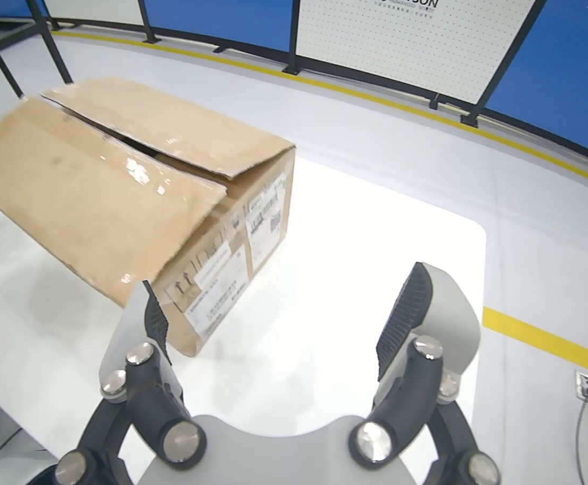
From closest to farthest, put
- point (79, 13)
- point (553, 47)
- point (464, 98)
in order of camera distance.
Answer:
point (553, 47), point (464, 98), point (79, 13)

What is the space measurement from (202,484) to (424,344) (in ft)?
0.213

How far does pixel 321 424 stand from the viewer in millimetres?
274

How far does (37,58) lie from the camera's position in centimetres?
205.4

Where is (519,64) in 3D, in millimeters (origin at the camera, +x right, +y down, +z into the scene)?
(1510, -1197, 1640)

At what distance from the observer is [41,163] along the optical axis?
0.829 feet

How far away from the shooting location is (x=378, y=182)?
1471 millimetres

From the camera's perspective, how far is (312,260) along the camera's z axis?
39.3cm

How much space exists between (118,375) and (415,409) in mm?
85

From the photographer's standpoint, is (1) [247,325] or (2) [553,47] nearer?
(1) [247,325]

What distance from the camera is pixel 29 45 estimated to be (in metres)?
2.238

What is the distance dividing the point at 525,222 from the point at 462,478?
182.6 centimetres

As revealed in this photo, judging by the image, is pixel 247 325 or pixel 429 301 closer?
pixel 429 301

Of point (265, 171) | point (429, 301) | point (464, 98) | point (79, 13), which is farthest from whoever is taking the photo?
point (79, 13)

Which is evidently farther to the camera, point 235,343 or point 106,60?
point 106,60

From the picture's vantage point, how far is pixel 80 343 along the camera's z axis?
30.6cm

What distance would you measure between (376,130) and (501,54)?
980 mm

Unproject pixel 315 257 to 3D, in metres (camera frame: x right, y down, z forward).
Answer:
(0.032, 0.028, 0.397)

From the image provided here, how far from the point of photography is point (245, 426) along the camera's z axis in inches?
10.55

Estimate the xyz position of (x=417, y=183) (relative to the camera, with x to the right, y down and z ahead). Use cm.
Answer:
(70.5, -32.5, 149.0)

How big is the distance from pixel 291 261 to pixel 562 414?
1.236 metres

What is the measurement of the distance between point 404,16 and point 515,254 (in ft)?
5.633

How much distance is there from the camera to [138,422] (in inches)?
2.40
